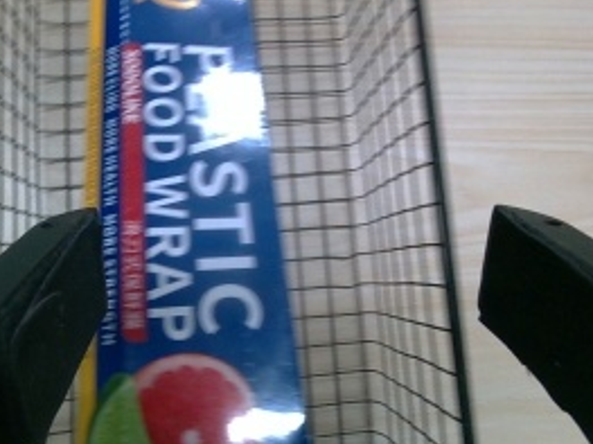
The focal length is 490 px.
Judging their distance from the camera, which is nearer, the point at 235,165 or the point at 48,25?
the point at 235,165

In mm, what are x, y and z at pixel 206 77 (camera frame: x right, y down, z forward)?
(-26, -41, 137)

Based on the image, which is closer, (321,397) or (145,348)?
(145,348)

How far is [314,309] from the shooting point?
22.9 cm

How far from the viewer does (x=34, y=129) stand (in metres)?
0.21

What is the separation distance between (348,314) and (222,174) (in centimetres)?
12.6

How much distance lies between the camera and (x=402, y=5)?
250 millimetres

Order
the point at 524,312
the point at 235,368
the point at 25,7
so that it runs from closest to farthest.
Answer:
the point at 524,312 < the point at 235,368 < the point at 25,7

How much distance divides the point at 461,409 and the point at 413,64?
16.6cm

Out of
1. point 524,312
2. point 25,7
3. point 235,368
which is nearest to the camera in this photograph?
point 524,312

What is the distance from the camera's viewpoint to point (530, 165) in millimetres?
255

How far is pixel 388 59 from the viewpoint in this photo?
24.6 cm

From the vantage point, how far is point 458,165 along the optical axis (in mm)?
248

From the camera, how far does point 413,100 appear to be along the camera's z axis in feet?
0.81

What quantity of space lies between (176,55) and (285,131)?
0.10 meters

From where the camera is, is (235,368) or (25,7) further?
(25,7)

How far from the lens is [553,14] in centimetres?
26.5

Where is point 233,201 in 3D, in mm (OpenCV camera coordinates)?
(-16, -5, 125)

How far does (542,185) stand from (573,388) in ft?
0.65

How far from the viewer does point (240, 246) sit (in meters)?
0.12

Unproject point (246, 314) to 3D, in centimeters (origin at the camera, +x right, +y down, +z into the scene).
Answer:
(-1.2, 2.2, 11.5)

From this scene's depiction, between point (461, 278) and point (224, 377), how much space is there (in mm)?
163
